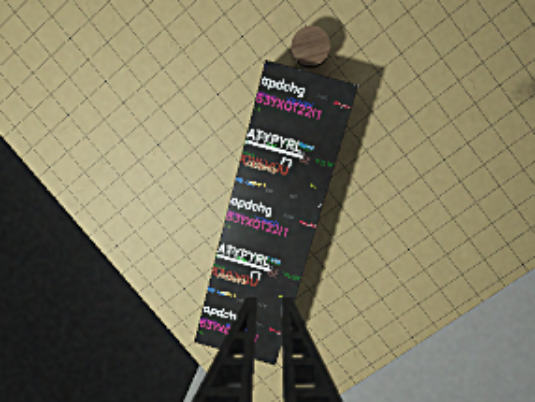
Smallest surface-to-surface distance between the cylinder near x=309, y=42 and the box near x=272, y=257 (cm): 0.5
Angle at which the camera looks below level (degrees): 75
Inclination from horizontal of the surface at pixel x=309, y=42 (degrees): 0
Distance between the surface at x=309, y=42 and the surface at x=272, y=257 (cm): 18.5
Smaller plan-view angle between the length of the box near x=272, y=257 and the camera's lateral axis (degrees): 75
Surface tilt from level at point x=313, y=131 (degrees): 0
